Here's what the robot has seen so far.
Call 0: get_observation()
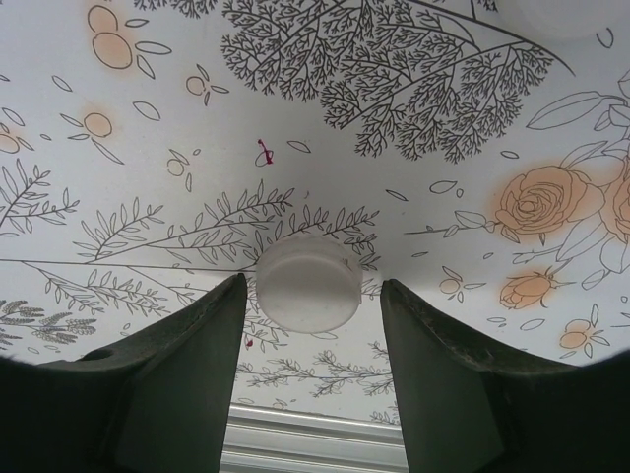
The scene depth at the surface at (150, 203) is 5.4 inches.
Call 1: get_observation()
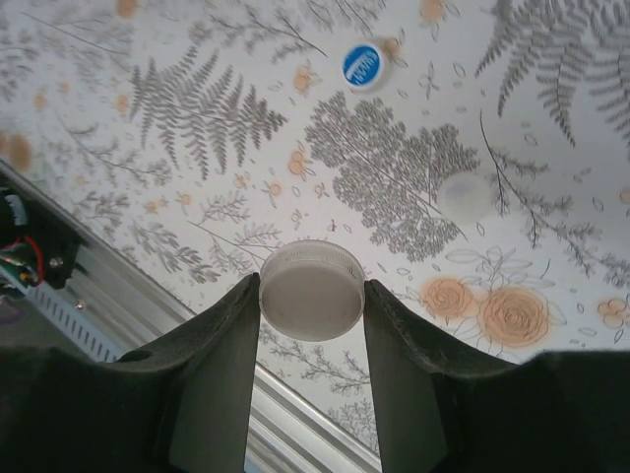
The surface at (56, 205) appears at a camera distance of 16.0 inches.
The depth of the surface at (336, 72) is 10.4 inches.
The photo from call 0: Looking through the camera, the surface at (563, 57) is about 4.2 inches away.
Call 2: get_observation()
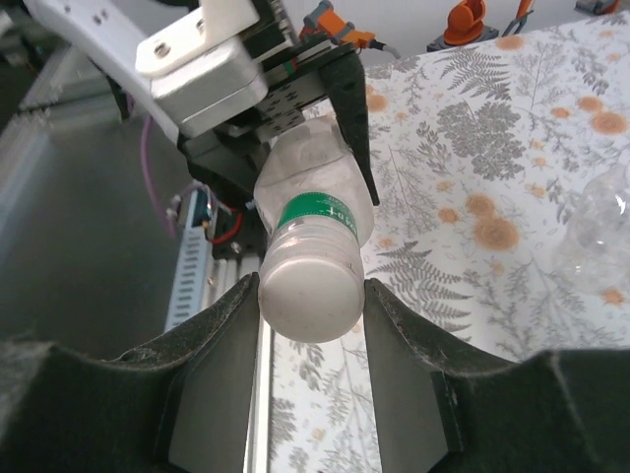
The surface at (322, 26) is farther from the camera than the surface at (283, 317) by 20.5 inches.
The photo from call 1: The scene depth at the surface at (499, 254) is 9.5 inches.
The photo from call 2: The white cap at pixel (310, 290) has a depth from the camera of 5.4 inches.
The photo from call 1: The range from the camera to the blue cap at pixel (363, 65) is 9.5 inches.
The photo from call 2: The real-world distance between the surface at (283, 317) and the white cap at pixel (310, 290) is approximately 0.6 inches.
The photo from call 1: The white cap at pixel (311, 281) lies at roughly 5.3 inches from the camera.
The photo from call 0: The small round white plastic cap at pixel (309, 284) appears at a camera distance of 5.6 inches.
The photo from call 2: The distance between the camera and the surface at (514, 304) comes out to 15.1 inches.
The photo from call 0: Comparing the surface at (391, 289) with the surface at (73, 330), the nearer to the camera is the surface at (391, 289).
